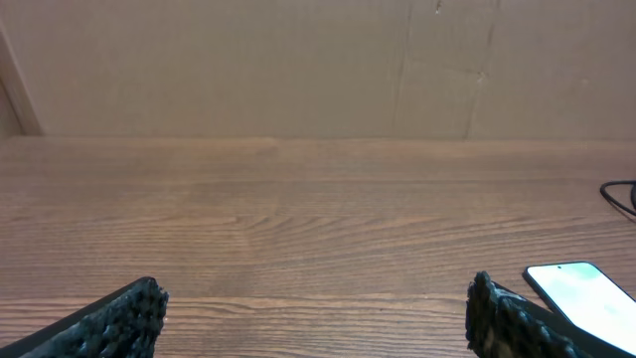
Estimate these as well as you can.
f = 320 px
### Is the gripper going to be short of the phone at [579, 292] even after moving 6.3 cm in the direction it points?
yes

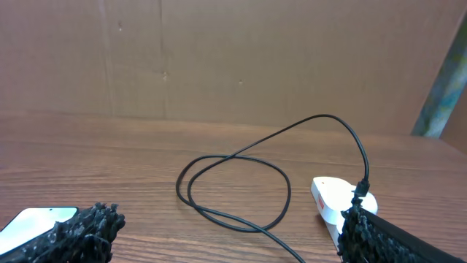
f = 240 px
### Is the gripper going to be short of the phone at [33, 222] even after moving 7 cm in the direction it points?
yes

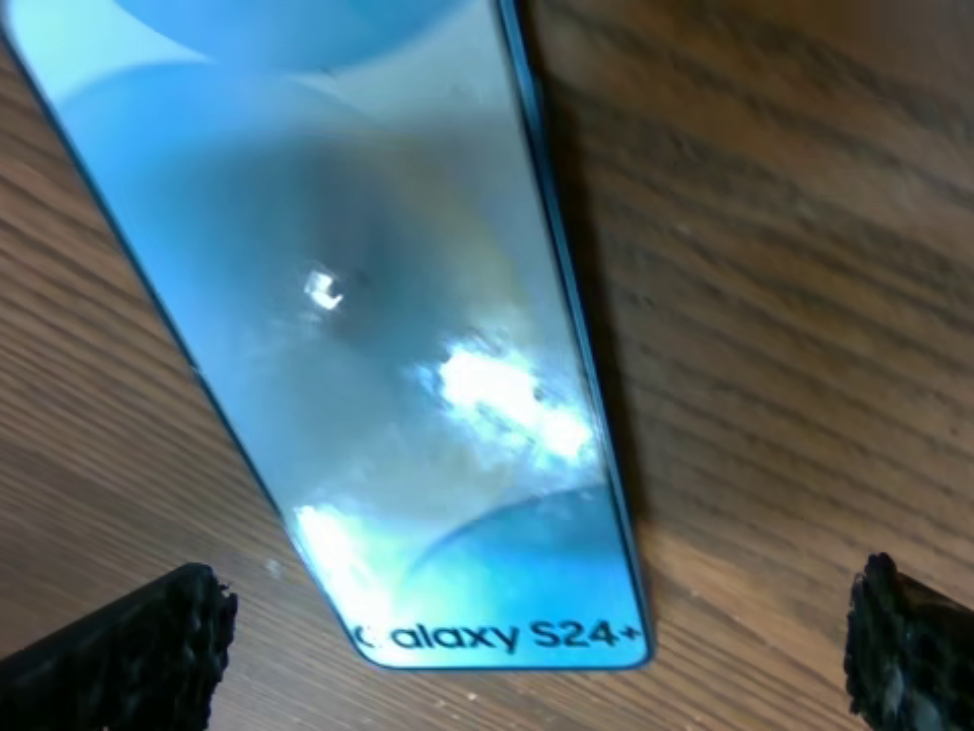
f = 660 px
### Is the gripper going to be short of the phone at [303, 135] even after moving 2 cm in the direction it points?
yes

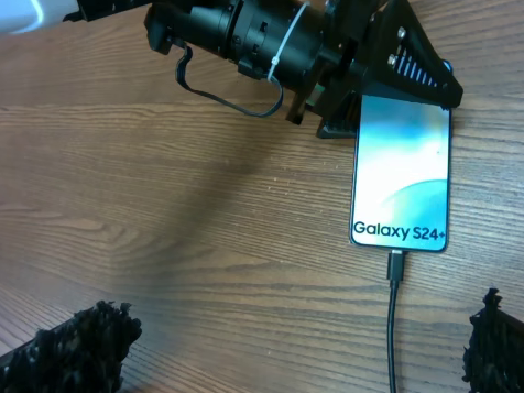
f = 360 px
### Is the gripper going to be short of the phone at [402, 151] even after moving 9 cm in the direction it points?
yes

